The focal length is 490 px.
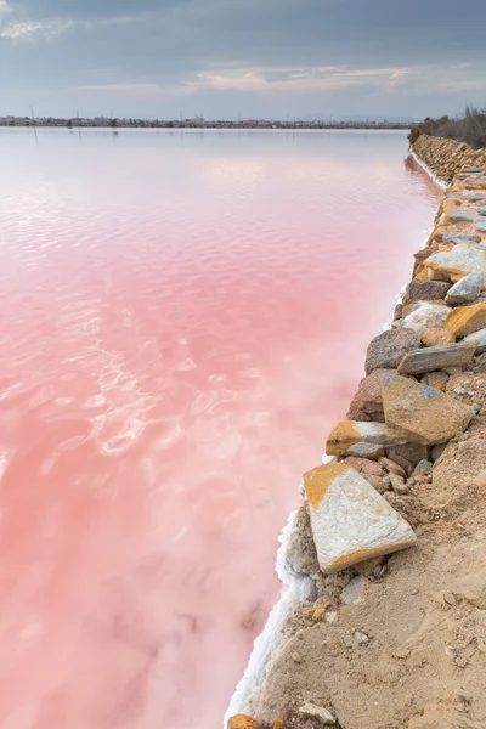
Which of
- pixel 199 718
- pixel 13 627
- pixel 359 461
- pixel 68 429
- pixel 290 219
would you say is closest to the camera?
pixel 199 718

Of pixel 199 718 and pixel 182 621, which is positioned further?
pixel 182 621

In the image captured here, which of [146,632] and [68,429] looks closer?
[146,632]

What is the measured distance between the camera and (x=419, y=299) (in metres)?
4.70

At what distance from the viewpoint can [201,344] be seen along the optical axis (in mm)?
5055

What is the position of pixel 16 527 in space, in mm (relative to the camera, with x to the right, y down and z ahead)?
(-1335, 963, 2873)

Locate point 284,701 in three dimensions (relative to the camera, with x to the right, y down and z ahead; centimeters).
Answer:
(15, 119, 172)

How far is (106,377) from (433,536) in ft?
10.1

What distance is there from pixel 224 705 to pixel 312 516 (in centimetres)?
86

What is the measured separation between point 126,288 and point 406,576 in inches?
211

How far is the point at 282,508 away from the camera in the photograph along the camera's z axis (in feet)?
10.0

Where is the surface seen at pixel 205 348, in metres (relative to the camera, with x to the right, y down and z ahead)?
(-0.38, -0.17, 4.98)

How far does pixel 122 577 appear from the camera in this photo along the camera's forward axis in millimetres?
2592

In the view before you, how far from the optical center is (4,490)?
313cm

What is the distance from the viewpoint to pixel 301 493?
3082mm

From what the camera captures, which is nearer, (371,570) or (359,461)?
(371,570)

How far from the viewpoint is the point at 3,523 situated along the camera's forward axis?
2.90 meters

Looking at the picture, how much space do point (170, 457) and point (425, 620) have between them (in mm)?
2032

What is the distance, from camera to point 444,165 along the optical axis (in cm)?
1869

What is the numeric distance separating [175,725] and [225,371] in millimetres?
2928

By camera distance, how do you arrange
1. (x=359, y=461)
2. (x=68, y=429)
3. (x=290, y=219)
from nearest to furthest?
(x=359, y=461), (x=68, y=429), (x=290, y=219)

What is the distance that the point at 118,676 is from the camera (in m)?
2.16

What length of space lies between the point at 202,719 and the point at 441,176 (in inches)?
759
